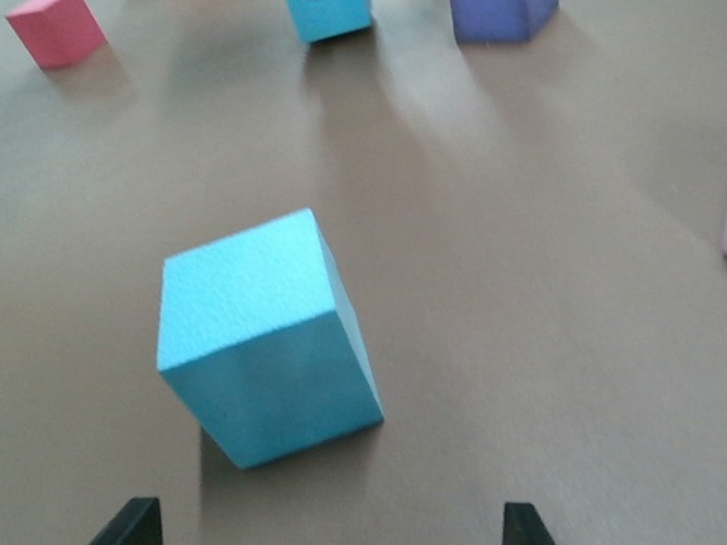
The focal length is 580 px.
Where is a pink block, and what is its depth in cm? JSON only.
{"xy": [57, 29], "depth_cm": 63.2}
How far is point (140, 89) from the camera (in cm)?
54.1
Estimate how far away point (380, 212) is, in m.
0.317
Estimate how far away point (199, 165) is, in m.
0.406
